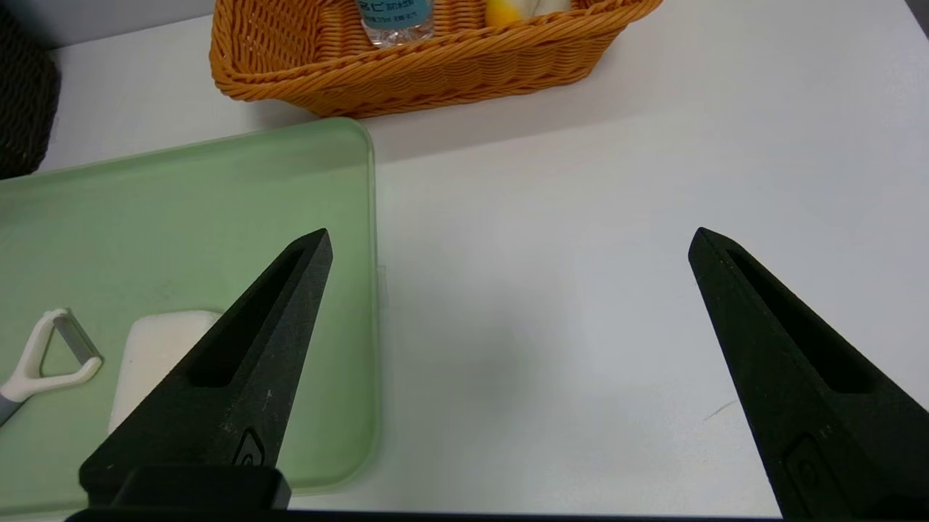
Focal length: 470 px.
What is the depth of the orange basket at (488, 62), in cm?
32.0
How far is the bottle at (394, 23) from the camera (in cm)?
36.9
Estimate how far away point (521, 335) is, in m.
0.300
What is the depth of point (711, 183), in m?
0.318
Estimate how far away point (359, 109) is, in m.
0.369
